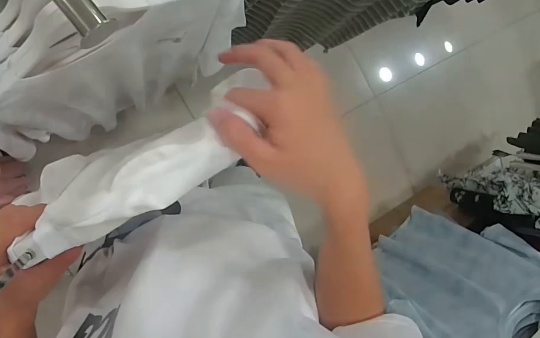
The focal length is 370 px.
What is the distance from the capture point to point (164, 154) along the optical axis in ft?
0.915

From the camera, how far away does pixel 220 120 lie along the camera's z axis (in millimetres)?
283

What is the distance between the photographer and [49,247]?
22.1 centimetres

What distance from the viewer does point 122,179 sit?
26.2 centimetres

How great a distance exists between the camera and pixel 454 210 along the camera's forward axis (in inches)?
54.11

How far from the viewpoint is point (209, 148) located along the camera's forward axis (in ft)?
0.954

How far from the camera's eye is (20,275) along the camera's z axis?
0.786 feet
